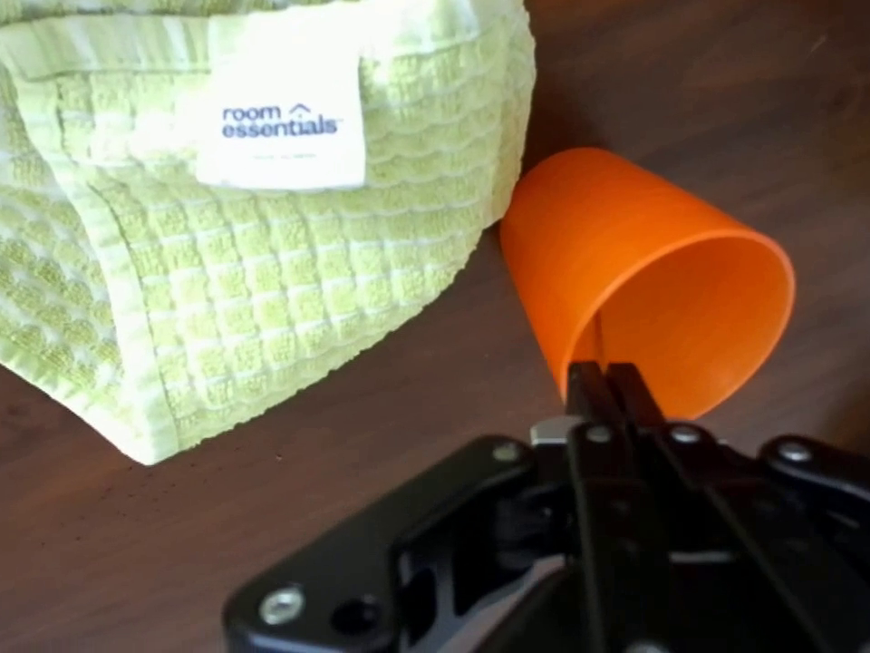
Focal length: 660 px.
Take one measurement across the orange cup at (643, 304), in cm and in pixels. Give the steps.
Actual span ≈ 9.7 cm
Opposite edges: (499, 226), (758, 368)
Span in the image = √((758 − 499)² + (368 − 226)²) = 295 px
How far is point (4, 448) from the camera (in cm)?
23.6
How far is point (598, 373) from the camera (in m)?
0.160
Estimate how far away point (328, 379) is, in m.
0.265
